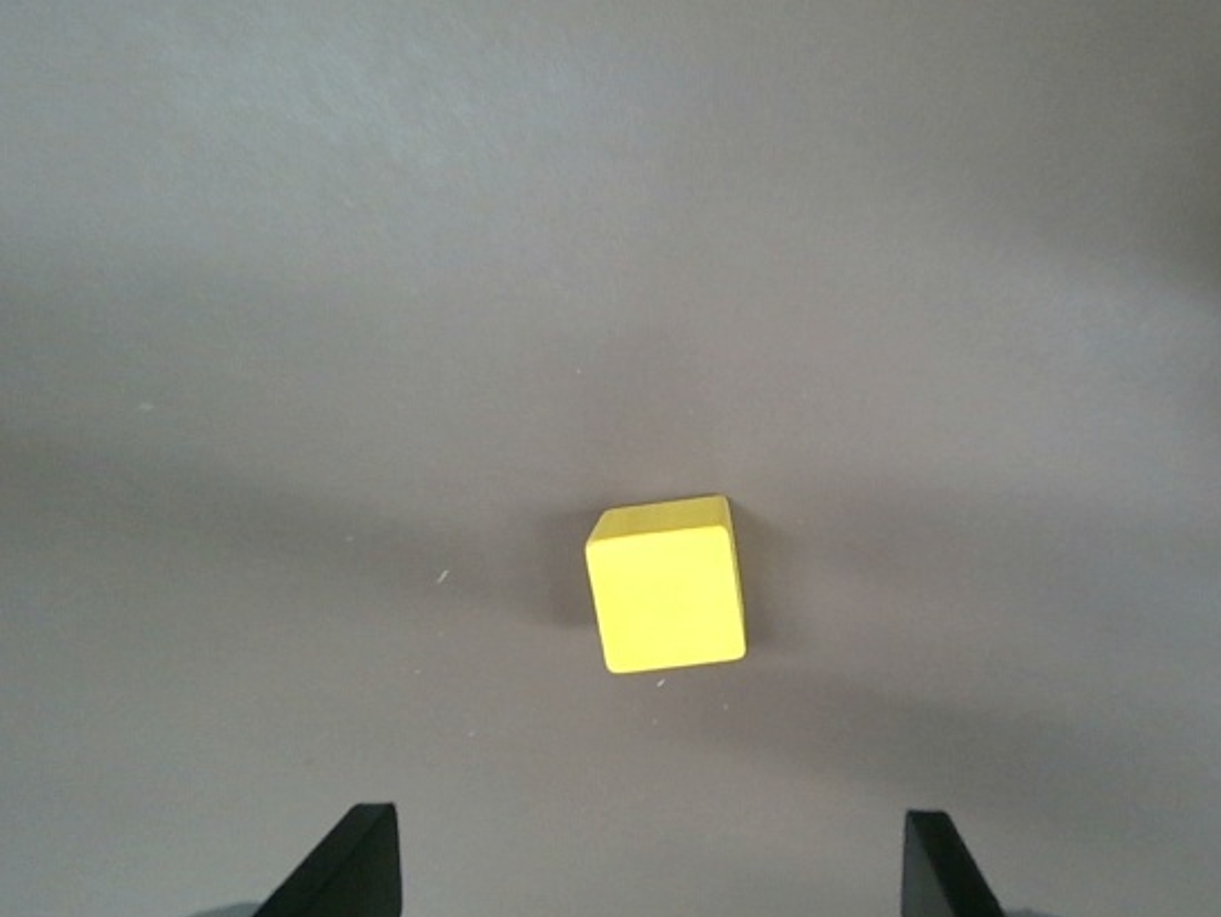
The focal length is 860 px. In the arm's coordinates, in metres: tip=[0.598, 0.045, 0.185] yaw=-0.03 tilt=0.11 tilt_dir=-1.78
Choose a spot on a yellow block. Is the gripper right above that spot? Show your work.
Yellow block: at (662, 571)
Spot straight below the gripper: (688, 605)
Error right in the picture ~ -0.008 m
Error up in the picture ~ 0.012 m
Picture right, in the arm's axes = (cos(yaw), sin(yaw)) = (cos(-0.03), sin(-0.03)) = (1.000, -0.030)
Picture up, in the arm's axes = (-sin(yaw), cos(yaw)) = (0.030, 1.000)
Move = error right * picture right + error up * picture up = -0.008 * (1.000, -0.030) + 0.012 * (0.030, 1.000) = (-0.008, 0.012) m
New position = tip + move = (0.598, 0.045) + (-0.008, 0.012) = (0.590, 0.057) m
Distance to move = sqrt((-0.008)**2 + 0.012**2) = 0.014 m
Lined up (within 0.02 m)? 0.014 < 0.02, so yes
